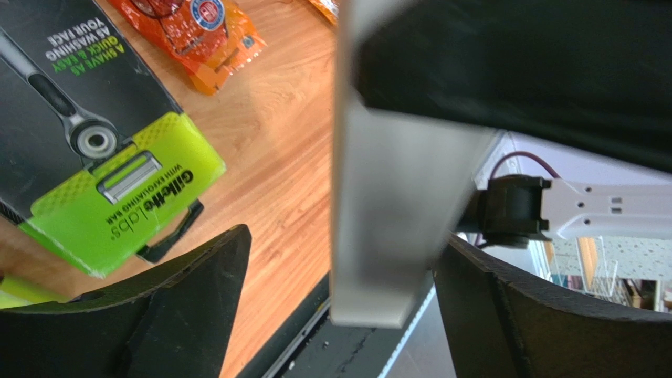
whats the distance gripper tips -> the box seen at [111, 163]
Approximately 5.3 inches.

What's the straight-line gap from fingertip to the small orange packet seen at [201, 29]?
Approximately 7.6 inches.

